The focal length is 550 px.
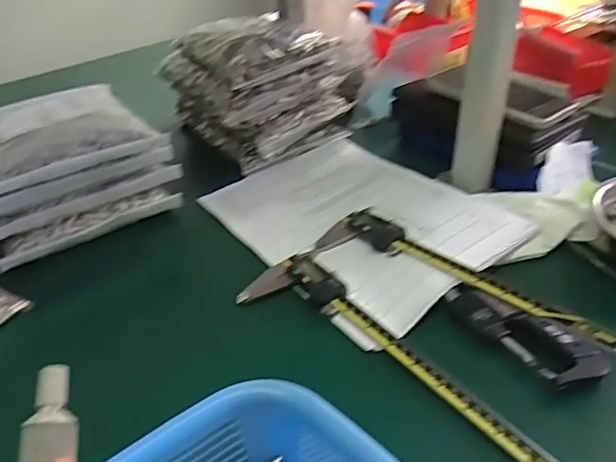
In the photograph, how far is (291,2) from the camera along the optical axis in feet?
2.33

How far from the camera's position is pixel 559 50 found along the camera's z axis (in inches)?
29.31

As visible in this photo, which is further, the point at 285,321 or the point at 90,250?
the point at 90,250

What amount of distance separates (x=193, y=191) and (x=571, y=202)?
0.50 metres

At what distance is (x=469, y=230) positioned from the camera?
0.52 metres

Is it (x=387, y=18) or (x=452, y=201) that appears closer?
(x=452, y=201)

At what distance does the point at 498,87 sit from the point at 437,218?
135mm

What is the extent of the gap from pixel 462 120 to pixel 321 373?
0.29 m

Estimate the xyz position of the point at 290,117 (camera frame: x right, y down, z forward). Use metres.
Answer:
(-0.021, -0.137, 0.660)

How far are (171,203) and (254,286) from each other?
16.7 cm

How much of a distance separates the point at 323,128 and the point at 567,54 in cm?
34.2

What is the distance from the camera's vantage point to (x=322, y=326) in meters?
0.47

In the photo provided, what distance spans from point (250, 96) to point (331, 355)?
315mm

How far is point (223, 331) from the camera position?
48.4cm

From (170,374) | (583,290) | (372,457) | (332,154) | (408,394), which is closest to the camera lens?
(372,457)

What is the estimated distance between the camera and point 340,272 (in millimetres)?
511

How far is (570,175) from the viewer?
58.2cm

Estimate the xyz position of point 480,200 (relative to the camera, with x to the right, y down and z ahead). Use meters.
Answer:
(0.173, -0.031, 0.555)

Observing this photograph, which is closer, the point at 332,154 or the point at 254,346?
the point at 254,346

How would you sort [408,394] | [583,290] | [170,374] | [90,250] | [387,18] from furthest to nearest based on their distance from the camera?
[387,18] → [90,250] → [583,290] → [170,374] → [408,394]

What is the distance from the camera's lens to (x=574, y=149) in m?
0.58

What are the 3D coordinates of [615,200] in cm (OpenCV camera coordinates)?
(28.2, -2.8, 51.2)

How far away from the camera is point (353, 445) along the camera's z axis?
0.30 m
